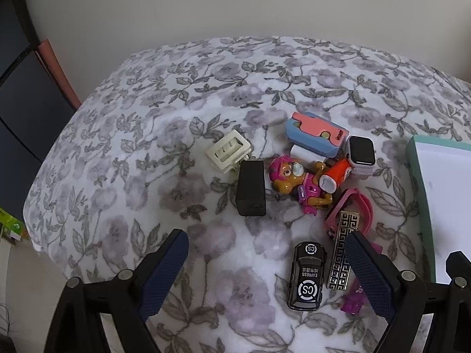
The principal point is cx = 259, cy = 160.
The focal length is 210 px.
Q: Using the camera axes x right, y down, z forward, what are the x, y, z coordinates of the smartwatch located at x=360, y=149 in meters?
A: (0.109, -0.025, 0.220)
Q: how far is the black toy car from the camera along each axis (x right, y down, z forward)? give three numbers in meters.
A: (0.044, 0.083, 0.192)
